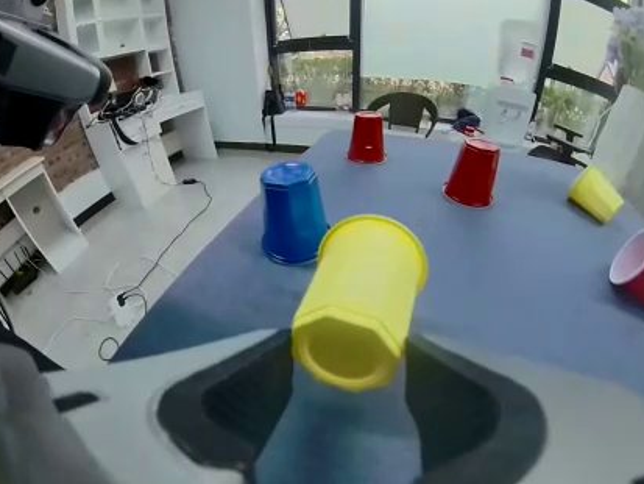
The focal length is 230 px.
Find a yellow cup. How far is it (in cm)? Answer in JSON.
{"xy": [360, 295], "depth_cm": 9.5}
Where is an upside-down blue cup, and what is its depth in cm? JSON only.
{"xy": [289, 214], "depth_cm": 19.3}
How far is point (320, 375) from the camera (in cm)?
9.1
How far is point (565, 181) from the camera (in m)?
0.373
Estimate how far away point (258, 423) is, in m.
0.067
